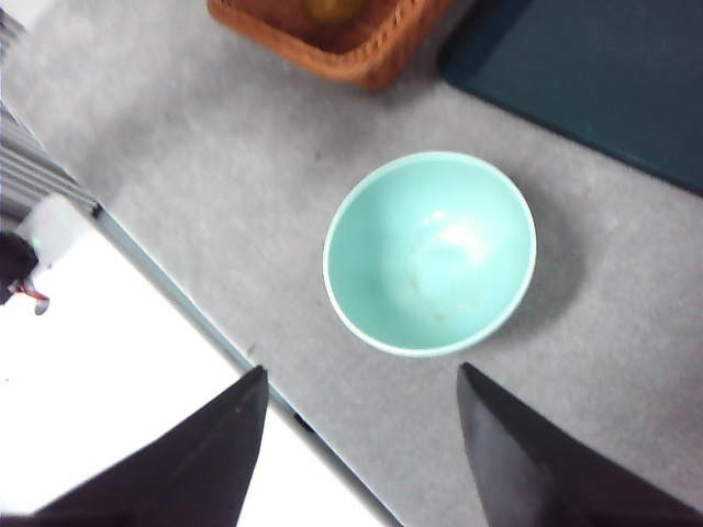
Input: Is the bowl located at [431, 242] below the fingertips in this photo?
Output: no
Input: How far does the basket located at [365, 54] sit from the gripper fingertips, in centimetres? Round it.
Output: 26
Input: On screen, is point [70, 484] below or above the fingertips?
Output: below
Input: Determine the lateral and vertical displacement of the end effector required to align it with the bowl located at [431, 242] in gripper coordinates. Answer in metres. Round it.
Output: 0.05 right, 0.04 down
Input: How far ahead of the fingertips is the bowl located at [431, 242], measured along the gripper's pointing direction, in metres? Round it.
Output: 0.21
